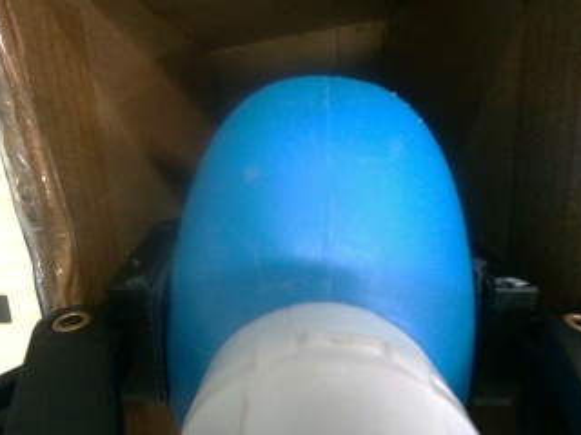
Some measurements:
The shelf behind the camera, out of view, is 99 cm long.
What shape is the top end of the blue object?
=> It is smoothly rounded, like a dome.
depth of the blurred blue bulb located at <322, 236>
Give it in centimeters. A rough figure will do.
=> The blurred blue bulb located at <322, 236> sits about 6 centimeters away.
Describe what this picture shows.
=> A blue plastic object with a white part at one end sits between black gripper jaws, with brown cardboard walls around it.
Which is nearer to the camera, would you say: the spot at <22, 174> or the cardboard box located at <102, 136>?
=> The spot at <22, 174>, I think.
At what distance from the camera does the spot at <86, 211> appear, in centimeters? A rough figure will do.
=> 7 centimeters from the camera.
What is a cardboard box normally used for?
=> It is normally used for storing or shipping things.
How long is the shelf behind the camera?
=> The shelf is 99 cm long.
